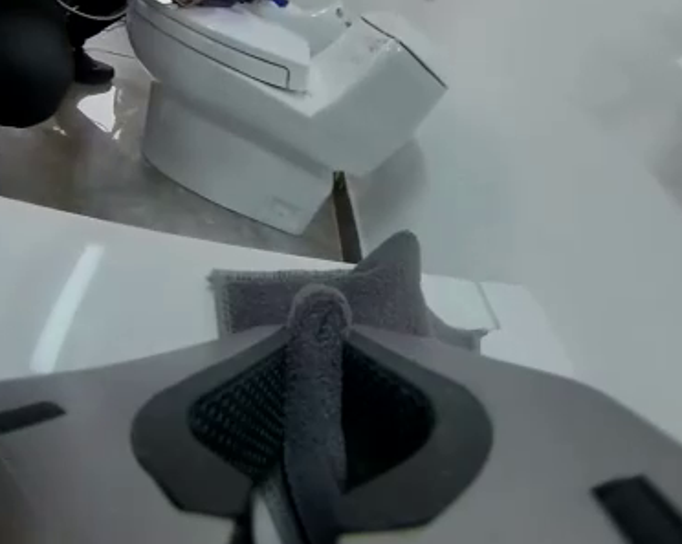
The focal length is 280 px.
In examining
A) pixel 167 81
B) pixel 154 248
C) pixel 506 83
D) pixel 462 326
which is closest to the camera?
pixel 154 248

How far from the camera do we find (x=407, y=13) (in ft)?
3.04

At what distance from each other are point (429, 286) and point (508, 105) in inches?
23.51

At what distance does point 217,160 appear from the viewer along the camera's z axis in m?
0.63

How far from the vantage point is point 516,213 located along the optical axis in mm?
505

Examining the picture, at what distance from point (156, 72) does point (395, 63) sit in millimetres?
519

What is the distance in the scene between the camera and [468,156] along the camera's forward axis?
0.62 metres

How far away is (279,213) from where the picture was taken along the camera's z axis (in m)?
0.82

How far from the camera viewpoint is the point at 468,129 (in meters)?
0.62

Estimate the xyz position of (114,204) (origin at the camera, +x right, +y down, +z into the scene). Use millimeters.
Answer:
(-561, -135, 548)

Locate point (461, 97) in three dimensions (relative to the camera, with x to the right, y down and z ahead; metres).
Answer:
(0.356, -0.470, 0.652)

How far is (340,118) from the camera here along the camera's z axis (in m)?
0.52

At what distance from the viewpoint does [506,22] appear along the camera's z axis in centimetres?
51.7

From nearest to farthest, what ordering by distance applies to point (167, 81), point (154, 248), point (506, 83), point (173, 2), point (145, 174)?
point (154, 248)
point (173, 2)
point (167, 81)
point (506, 83)
point (145, 174)

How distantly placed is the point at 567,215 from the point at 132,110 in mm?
1197

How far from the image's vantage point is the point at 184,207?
2.211 ft

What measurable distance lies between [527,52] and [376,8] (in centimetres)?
134.6

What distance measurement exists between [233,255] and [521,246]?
53.3 centimetres

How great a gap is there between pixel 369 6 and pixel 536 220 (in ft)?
6.18

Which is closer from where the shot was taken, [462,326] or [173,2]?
[462,326]

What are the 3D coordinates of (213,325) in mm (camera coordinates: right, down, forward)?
(-54, 25, 116)

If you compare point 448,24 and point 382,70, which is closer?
point 382,70
